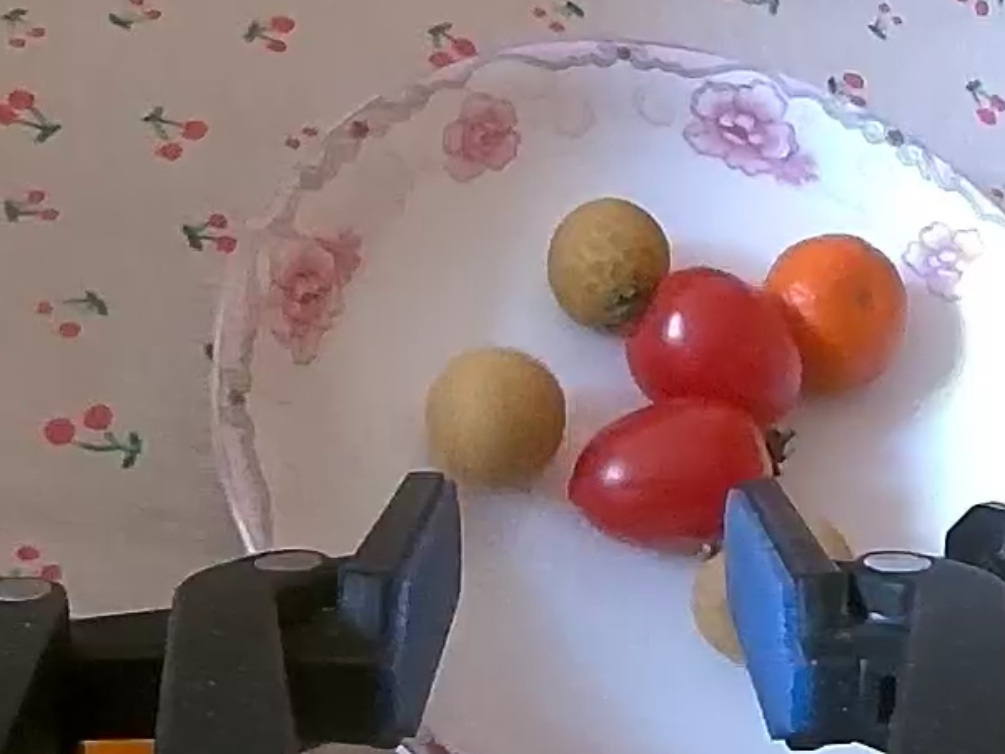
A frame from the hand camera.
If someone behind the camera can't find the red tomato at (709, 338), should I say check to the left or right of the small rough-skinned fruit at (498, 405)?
right
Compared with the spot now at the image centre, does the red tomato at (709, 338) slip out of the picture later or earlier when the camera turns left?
earlier
